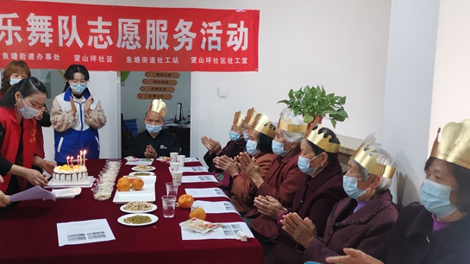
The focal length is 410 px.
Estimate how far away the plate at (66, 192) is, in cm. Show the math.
Edges: (51, 192), (81, 190)
Physical size ≈ 17.2 cm
Size in pixels = √((81 - 51)² + (192 - 190)²) = 30 px
Depth = focal length · physical size / size in pixels = 410 · 17.2 / 30 = 235.1 cm
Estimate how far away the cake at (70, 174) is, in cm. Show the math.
Edges: (52, 173), (87, 173)
Physical size ≈ 23.2 cm
Size in pixels = 87 - 52 = 35 px
Depth = focal length · physical size / size in pixels = 410 · 23.2 / 35 = 271.8 cm
